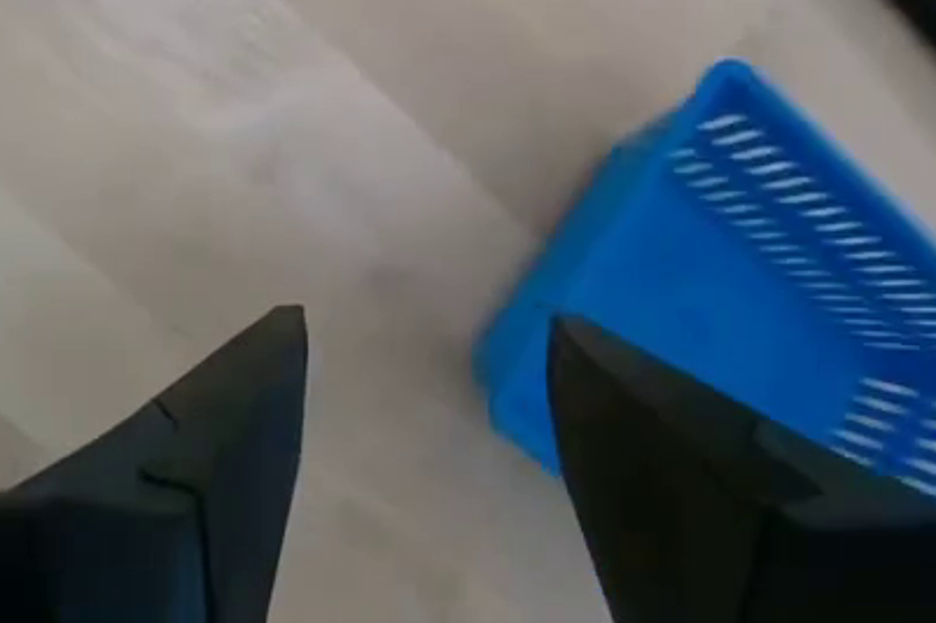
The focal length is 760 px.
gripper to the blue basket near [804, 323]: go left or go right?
Right.

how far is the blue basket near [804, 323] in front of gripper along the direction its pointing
0.136 meters.

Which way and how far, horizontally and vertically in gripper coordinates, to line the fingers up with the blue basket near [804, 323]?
0.142 meters to the right, 0.073 meters down.

